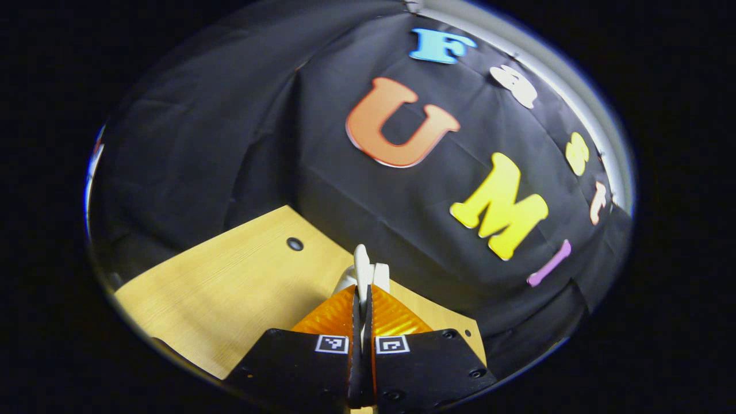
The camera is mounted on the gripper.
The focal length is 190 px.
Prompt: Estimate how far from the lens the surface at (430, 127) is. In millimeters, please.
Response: 461 millimeters

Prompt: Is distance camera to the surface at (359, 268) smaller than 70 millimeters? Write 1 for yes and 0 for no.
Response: 0

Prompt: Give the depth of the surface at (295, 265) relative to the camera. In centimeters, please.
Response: 40.8 centimeters

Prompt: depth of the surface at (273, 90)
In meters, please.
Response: 0.401 meters

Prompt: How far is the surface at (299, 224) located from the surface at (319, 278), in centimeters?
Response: 22.2 centimeters

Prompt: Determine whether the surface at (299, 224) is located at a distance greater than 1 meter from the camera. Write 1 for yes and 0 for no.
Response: 0

